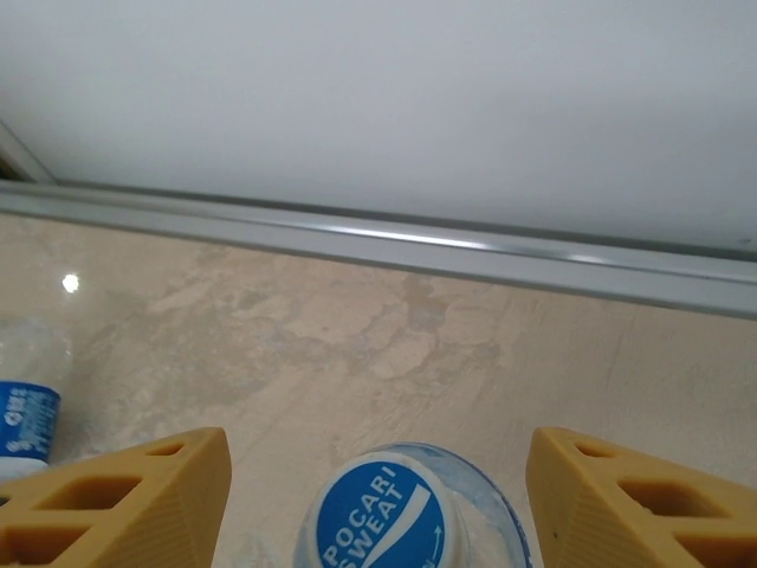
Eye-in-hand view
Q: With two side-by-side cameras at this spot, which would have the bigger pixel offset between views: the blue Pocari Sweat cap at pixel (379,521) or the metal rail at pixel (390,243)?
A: The blue Pocari Sweat cap.
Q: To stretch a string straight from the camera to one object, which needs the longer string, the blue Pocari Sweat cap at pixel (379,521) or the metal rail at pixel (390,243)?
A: The metal rail.
